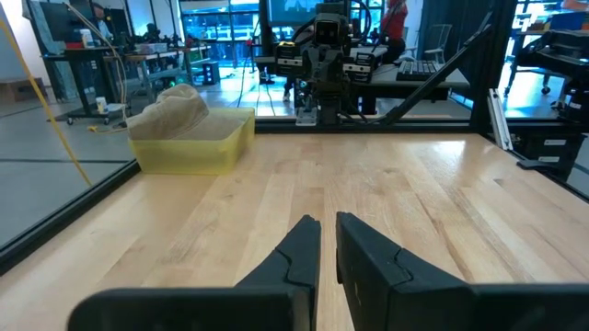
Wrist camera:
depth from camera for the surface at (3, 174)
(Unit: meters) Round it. 2.73
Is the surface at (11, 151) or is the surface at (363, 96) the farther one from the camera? surface at (11, 151)
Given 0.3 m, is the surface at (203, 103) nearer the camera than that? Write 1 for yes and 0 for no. 0
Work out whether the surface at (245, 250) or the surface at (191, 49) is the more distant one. surface at (191, 49)
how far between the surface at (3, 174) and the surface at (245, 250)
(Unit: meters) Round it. 3.57
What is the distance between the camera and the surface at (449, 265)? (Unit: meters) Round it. 0.32
